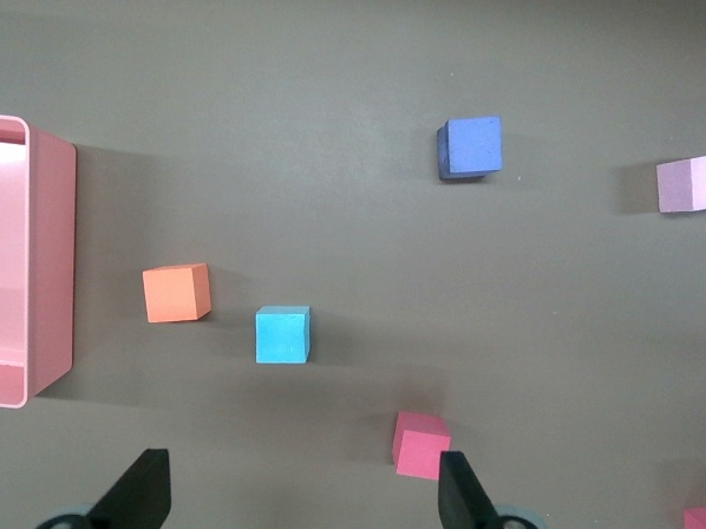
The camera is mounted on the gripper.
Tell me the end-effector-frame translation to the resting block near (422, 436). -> 0.114 m to the right / 0.150 m down / 0.377 m forward
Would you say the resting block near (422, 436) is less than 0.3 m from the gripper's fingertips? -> no
